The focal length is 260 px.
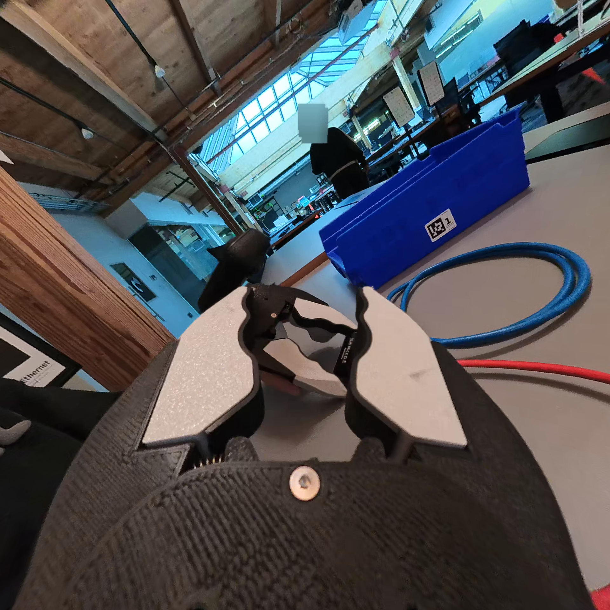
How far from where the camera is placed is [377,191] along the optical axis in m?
0.532

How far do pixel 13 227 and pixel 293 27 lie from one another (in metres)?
5.819

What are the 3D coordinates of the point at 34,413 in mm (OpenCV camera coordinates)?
(-301, 120, 284)

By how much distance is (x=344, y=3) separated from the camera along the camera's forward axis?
155.45 inches

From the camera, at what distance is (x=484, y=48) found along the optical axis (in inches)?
173.86

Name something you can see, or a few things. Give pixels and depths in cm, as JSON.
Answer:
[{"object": "wooden post", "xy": [49, 280], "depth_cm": 64.5}, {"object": "blue plastic bin", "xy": [429, 211], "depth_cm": 35.7}, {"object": "blue coil", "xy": [528, 297], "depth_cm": 21.3}]

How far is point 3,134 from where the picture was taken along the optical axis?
9.214 ft

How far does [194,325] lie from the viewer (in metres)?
0.098

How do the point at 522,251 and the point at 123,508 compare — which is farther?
the point at 522,251

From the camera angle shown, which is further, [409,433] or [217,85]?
[217,85]

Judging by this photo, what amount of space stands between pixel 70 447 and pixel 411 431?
0.352 meters

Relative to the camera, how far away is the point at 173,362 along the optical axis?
0.082 metres

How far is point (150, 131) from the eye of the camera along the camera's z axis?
13.049ft

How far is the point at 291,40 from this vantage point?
4.355 meters

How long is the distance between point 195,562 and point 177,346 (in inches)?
2.40

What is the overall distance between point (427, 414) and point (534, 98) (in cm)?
584.9

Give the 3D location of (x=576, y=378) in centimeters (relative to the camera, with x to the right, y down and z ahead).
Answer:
(15.5, 4.2, 14.6)

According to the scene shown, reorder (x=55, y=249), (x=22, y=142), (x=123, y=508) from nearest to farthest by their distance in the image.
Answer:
1. (x=123, y=508)
2. (x=55, y=249)
3. (x=22, y=142)
